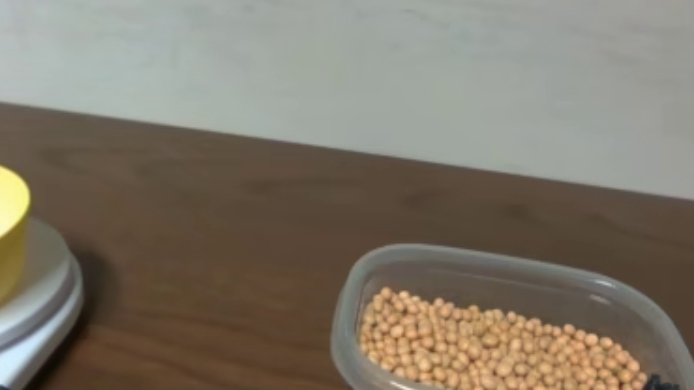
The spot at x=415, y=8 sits 0.56 m from the camera.
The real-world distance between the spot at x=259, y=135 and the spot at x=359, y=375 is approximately 0.42 m.
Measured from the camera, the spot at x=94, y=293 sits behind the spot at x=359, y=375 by 0.14 m.
